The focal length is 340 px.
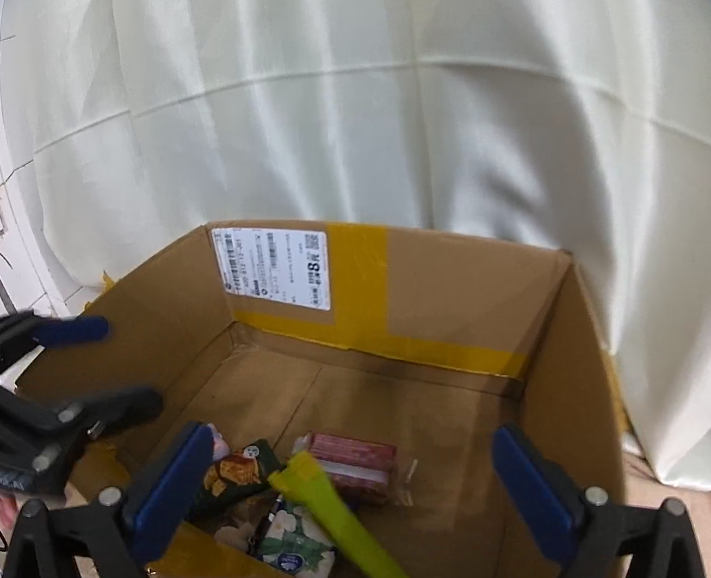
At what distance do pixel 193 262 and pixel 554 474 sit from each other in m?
0.31

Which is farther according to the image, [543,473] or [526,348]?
[526,348]

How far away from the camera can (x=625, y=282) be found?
176 millimetres

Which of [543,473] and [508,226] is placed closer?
[543,473]

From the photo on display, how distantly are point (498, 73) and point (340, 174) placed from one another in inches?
5.88

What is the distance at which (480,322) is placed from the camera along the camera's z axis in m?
0.25

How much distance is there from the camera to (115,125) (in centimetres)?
22.7

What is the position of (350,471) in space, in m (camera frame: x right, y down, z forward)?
(-0.004, 0.125, 0.206)

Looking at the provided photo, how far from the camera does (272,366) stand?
1.091ft

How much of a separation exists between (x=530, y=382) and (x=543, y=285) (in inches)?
3.53

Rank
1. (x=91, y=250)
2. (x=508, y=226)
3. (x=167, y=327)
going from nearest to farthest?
(x=508, y=226) < (x=167, y=327) < (x=91, y=250)

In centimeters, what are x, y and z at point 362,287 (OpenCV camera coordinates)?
(0.6, -0.2, 27.3)

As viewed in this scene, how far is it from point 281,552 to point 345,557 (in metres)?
0.04

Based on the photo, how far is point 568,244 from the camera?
18.8 cm

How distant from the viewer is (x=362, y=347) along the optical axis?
0.31 m

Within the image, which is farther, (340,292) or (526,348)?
(340,292)

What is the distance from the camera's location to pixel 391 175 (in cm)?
25.0

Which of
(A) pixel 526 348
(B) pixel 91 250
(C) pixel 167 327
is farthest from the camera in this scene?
(B) pixel 91 250

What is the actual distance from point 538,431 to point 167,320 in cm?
31.5

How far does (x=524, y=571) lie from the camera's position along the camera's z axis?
0.392 feet

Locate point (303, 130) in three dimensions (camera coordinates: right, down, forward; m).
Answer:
(-0.040, -0.125, 0.238)

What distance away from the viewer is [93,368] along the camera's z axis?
19.1 cm

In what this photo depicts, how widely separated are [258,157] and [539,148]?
20.8 centimetres
